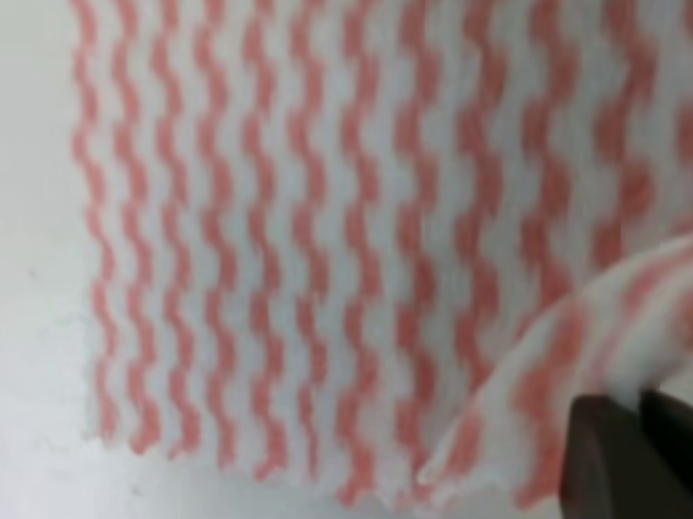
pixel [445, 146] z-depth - 0.164 m
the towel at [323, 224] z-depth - 0.180 m
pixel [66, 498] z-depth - 0.235 m
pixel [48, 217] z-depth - 0.228 m
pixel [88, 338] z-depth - 0.224 m
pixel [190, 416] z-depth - 0.207 m
